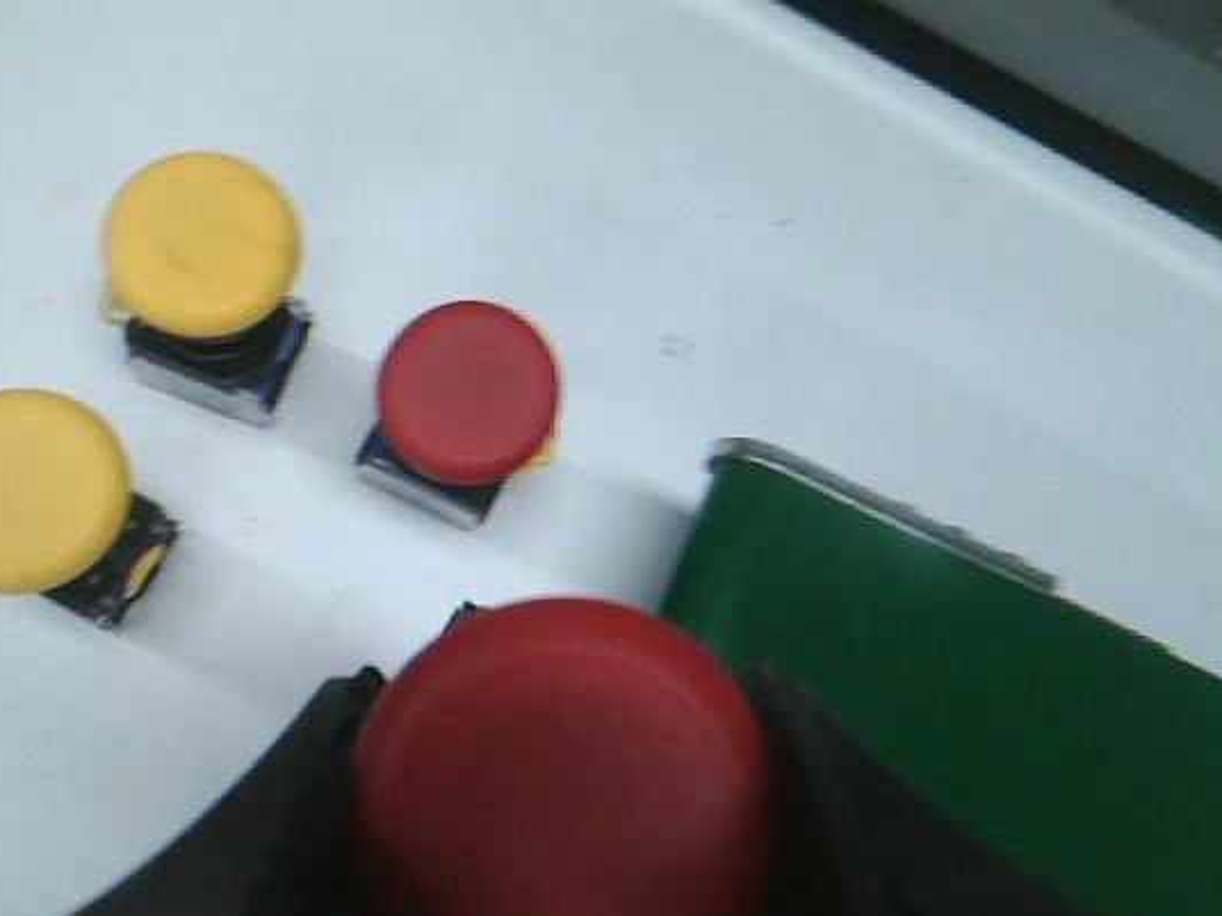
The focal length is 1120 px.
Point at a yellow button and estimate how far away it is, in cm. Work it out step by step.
Pixel: (19, 477)
Edges: (18, 390), (18, 591)
Size in the image = 591 − 390 = 201 px
Actual size ≈ 3.7 cm
Distance = focal length × actual size ÷ size in the image = 1120 × 3.7 ÷ 201 = 20.6 cm
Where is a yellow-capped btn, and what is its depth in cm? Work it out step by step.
Pixel: (201, 229)
Edges: (107, 292), (289, 284)
Size in the image = √((289 − 107)² + (292 − 284)²) = 182 px
Actual size ≈ 3.4 cm
Distance = focal length × actual size ÷ size in the image = 1120 × 3.4 ÷ 182 = 20.9 cm
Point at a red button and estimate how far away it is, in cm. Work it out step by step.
Pixel: (561, 769)
Edges: (356, 837), (768, 827)
Size in the image = √((768 − 356)² + (837 − 827)²) = 412 px
Actual size ≈ 3.7 cm
Distance = focal length × actual size ÷ size in the image = 1120 × 3.7 ÷ 412 = 10.1 cm
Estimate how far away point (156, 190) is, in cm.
21.7
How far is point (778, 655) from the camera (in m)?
0.230
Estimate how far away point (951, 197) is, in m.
0.343
